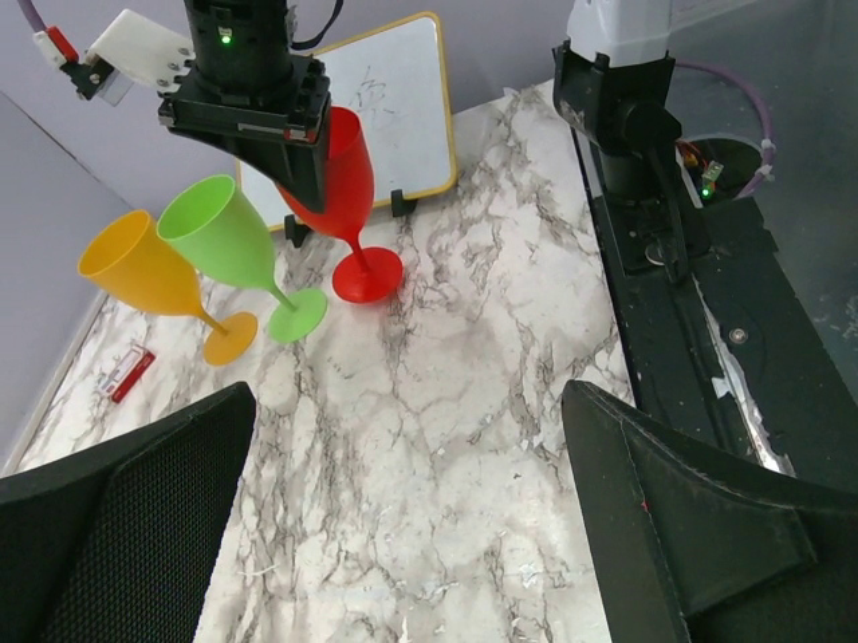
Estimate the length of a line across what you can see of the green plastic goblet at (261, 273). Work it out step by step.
Real size ≈ 18.3 cm
Edges: (181, 193), (315, 326)
Size in pixels = sqrt((315 - 181)^2 + (326 - 193)^2) = 189 px
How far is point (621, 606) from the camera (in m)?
0.107
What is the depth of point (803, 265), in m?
0.390
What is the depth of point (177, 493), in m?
0.102
